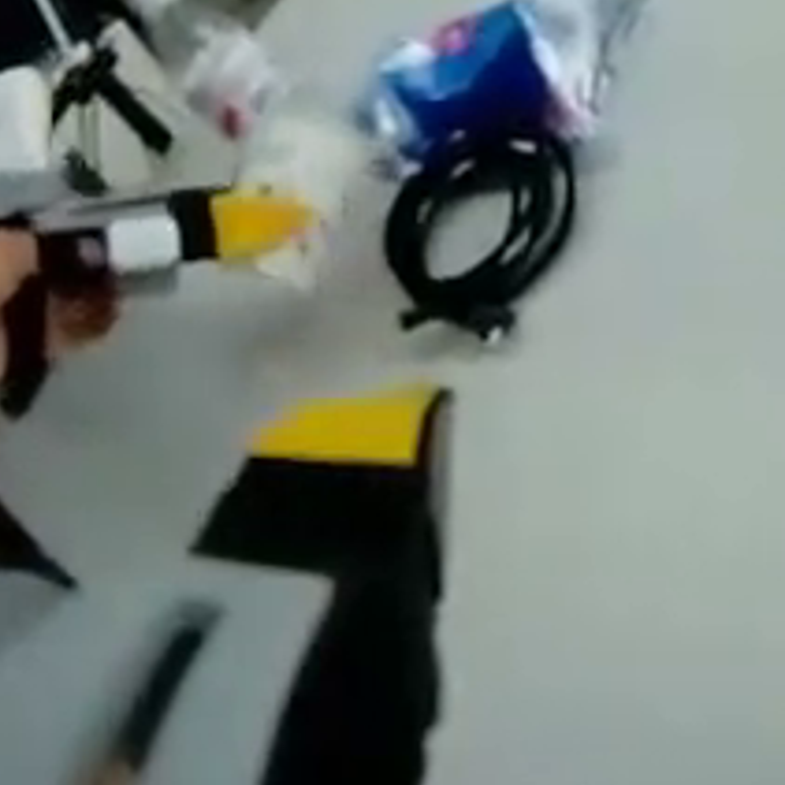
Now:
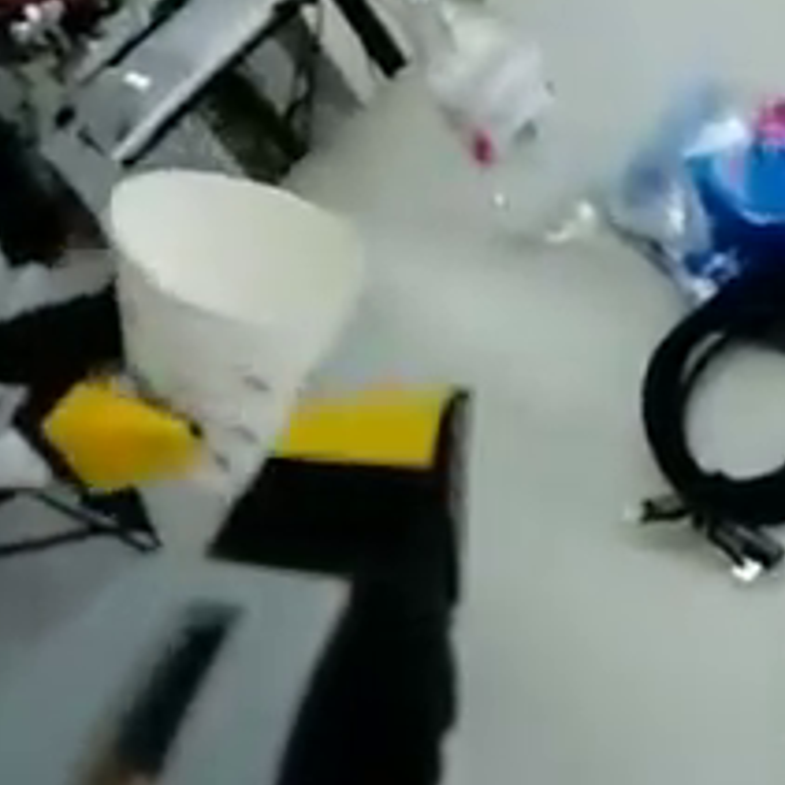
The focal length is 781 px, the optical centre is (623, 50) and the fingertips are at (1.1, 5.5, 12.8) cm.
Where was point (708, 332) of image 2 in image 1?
[428, 196]
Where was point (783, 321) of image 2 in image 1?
[483, 170]
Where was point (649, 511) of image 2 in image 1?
[405, 321]
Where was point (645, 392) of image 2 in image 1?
[385, 242]
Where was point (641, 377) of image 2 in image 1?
[387, 246]
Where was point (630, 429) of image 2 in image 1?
[386, 283]
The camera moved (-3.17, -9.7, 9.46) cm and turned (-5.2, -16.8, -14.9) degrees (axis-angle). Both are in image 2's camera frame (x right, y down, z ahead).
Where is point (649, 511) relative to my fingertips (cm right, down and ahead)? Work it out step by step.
Match in image 1: (405, 321)
Lens distortion: too large to triangulate
Estimated depth ≈ 24.8 cm
Right of the camera ≈ 0.9 cm
Down from the camera ≈ 16.8 cm
Offset = (right, down, depth) − fingertips = (0.9, 16.8, 24.8) − (1.1, 5.5, 12.8) = (-0.2, 11.3, 12.0) cm
Between the fingers? no
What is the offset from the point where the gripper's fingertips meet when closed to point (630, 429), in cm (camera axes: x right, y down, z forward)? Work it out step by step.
Match in image 1: (386, 283)
Lens distortion: too large to triangulate
Estimated depth ≈ 30.6 cm
Right of the camera ≈ 0.3 cm
Down from the camera ≈ 16.2 cm
Offset = (right, down, depth) − fingertips = (0.3, 16.2, 30.6) − (1.1, 5.5, 12.8) = (-0.8, 10.7, 17.8) cm
Between the fingers? no
